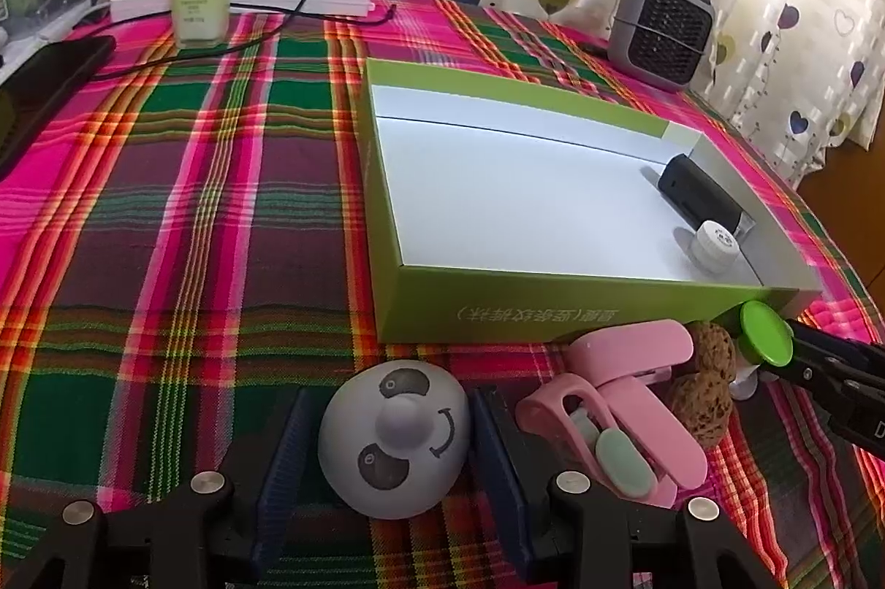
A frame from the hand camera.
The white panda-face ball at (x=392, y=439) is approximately 3.7 centimetres in width.
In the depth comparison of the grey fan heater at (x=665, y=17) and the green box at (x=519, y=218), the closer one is the green box.
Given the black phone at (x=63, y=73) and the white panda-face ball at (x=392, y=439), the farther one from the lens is the black phone.
